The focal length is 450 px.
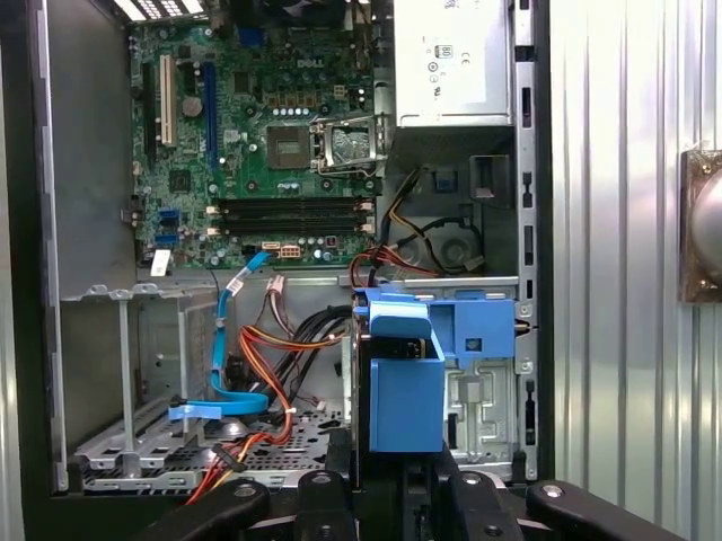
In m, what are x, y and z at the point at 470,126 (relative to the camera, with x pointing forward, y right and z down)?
(0.306, 0.076, -0.103)

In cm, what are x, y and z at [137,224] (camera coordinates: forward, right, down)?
(44.1, -22.3, -5.1)

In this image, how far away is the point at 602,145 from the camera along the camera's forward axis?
0.46 metres

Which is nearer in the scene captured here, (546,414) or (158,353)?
(546,414)

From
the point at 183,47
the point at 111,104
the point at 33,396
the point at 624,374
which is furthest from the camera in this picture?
the point at 624,374

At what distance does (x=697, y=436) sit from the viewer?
46.8cm

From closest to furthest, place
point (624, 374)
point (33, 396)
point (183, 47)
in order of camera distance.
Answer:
1. point (33, 396)
2. point (183, 47)
3. point (624, 374)

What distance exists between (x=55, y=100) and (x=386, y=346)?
1.162 ft

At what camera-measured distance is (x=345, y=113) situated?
44.1cm

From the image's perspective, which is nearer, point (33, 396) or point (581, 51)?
point (33, 396)

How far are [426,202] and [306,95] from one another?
0.528ft

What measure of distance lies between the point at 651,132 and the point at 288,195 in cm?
38.2

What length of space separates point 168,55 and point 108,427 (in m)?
0.35

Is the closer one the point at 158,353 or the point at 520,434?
the point at 520,434

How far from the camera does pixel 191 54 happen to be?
441 mm

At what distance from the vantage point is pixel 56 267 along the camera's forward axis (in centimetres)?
29.7

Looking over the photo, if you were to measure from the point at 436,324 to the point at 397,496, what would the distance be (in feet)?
0.61

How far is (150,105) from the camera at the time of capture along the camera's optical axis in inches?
17.24

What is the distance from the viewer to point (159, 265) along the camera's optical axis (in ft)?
1.27

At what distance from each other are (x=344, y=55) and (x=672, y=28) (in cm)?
34.2

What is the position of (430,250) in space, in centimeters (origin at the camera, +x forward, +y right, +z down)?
(41.7, 6.5, -2.4)

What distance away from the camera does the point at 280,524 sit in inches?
3.93

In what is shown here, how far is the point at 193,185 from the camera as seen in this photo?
1.458 feet
